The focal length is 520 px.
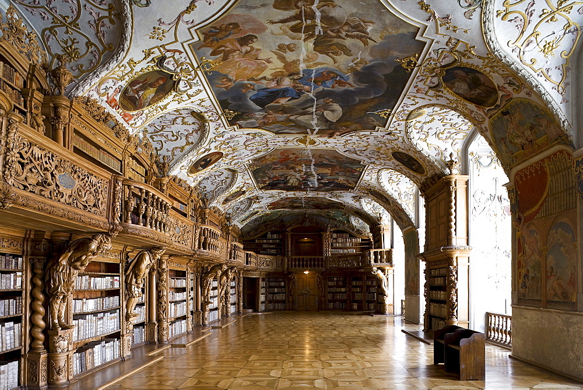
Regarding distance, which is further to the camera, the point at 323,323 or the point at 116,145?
the point at 323,323

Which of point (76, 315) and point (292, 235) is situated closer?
point (76, 315)

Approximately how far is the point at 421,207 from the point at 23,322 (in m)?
14.7

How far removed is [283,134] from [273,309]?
17711 mm

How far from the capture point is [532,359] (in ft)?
30.9

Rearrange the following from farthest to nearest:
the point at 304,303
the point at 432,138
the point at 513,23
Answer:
the point at 304,303 > the point at 432,138 > the point at 513,23

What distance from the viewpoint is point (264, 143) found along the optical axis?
586 inches

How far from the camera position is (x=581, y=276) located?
25.8ft

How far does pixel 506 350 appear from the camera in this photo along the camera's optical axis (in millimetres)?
11602

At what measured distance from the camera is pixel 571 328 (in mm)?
8117

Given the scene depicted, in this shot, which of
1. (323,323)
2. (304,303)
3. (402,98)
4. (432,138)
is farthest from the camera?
(304,303)

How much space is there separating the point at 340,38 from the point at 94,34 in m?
3.74

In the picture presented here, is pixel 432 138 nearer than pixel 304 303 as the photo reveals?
Yes

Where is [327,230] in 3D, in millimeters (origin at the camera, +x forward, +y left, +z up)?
(30391, -2116, -2082)

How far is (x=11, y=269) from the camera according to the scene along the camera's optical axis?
7336mm

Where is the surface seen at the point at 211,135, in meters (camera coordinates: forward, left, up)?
(13.24, 2.01, 1.51)

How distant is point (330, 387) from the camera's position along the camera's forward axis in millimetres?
7918

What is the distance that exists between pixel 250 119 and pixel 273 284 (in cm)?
1880

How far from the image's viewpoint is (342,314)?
2512cm

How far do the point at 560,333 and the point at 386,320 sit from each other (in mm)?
12946

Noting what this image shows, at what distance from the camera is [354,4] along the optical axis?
24.1 ft

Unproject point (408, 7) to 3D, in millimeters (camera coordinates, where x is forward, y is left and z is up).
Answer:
(7320, -1643, 2613)

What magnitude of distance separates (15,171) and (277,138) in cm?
933
